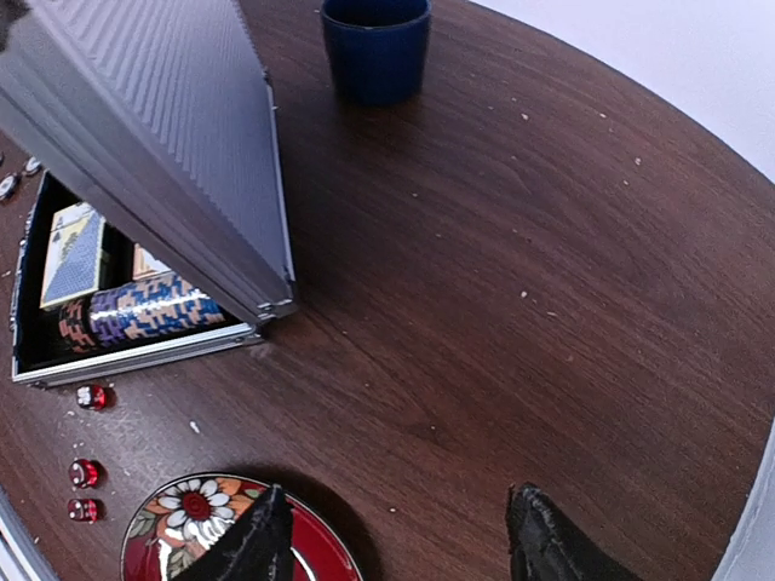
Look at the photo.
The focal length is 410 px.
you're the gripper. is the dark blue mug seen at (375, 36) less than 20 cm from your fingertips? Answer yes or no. No
